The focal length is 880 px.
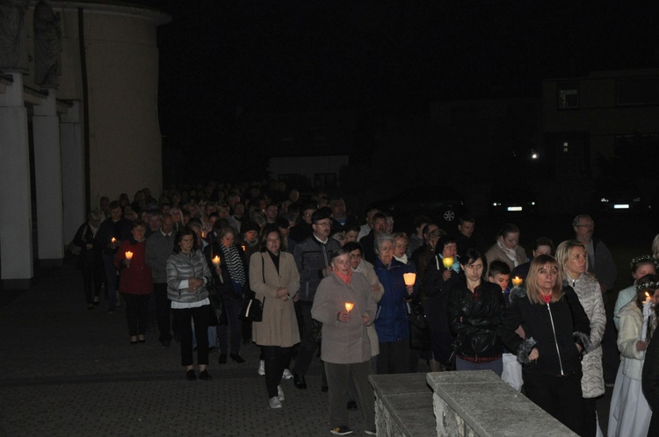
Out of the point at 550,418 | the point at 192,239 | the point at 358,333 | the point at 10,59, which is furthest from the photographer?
the point at 10,59

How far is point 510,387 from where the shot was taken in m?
5.16

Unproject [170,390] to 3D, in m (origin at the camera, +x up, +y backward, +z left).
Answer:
(-2.01, -10.28, 1.86)

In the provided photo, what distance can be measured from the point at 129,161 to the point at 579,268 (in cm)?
2576

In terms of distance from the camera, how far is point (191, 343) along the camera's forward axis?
1072 centimetres

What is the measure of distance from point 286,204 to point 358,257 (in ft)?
27.3

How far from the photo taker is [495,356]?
764 cm

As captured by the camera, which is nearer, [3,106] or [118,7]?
[3,106]

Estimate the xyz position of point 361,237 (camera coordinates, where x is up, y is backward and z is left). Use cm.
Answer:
(-29, -1370, -50)

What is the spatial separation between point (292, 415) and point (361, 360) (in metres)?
1.21

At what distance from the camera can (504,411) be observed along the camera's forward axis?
4.54m

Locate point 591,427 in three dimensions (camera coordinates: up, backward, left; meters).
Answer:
(-1.71, -7.16, -2.14)

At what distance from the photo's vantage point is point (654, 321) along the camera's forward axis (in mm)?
6605

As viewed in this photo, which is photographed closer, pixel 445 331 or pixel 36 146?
pixel 445 331

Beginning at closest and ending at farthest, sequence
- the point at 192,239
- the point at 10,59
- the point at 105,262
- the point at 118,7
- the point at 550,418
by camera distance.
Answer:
the point at 550,418 < the point at 192,239 < the point at 105,262 < the point at 10,59 < the point at 118,7

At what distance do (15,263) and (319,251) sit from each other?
36.9 feet

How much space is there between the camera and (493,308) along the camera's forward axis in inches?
295

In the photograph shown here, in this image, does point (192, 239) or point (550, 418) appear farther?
point (192, 239)

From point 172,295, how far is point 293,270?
159cm

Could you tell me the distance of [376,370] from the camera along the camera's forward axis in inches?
374

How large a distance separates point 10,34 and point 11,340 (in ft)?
25.9

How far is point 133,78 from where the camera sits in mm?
31391

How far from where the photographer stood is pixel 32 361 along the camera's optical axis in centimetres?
1199
